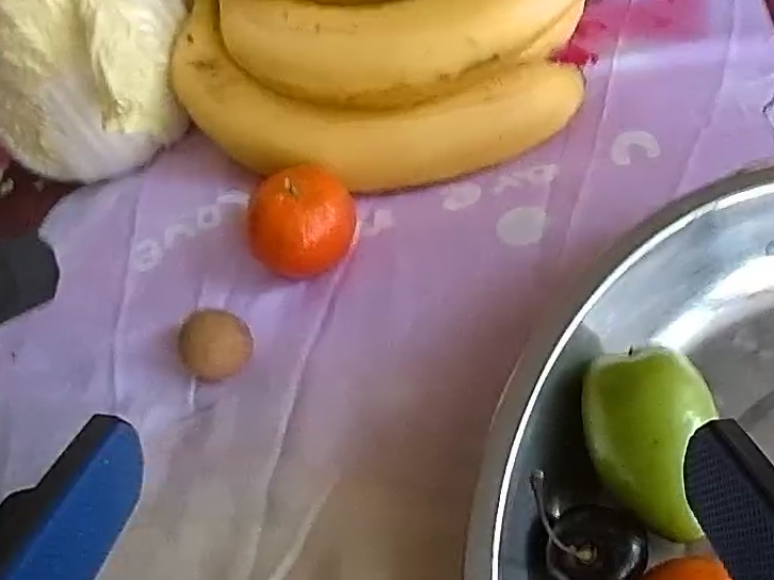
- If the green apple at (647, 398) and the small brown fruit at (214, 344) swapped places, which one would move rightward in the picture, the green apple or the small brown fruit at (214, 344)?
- The small brown fruit
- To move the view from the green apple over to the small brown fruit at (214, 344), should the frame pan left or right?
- Left
